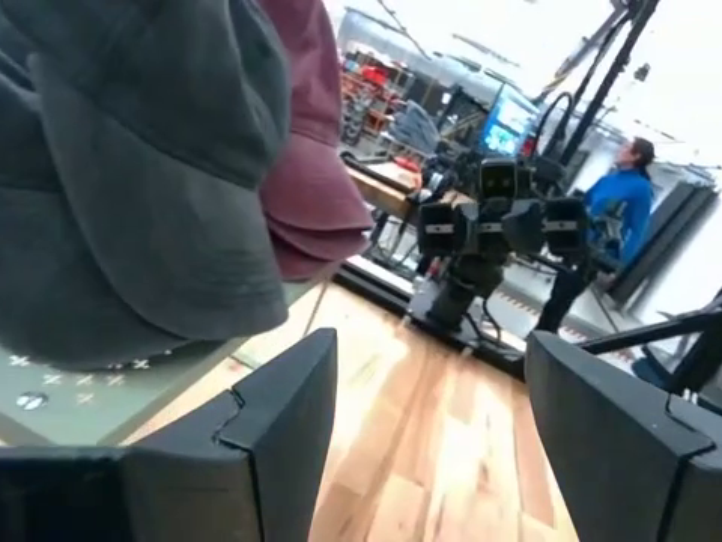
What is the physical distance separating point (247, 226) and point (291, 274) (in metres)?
0.106

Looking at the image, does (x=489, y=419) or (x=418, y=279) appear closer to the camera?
(x=489, y=419)

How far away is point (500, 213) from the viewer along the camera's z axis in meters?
0.566

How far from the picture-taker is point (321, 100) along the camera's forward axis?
0.374 meters

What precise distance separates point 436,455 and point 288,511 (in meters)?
0.473

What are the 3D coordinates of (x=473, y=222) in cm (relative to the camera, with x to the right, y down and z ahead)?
(12.9, -5.6, 55.4)

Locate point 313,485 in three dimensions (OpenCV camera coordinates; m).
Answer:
(-0.009, 0.039, 0.089)

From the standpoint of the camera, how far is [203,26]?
219 mm

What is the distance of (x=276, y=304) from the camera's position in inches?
10.49

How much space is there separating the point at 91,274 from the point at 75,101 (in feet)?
0.241

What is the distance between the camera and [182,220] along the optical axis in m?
0.237

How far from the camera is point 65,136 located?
201 mm

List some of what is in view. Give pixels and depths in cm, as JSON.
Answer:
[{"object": "grey cap", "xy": [101, 166], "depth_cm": 21.0}]

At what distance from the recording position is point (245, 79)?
0.858 feet

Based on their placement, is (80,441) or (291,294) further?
(291,294)

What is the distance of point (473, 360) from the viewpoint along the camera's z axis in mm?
768

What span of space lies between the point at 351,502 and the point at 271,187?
0.871 ft

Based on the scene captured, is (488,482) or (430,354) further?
(430,354)
